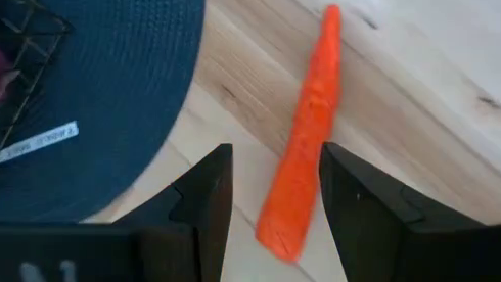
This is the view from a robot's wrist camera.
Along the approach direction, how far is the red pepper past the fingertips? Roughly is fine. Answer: The axial distance from the jaws to the red pepper is 0.06 metres.
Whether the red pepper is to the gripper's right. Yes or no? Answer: yes
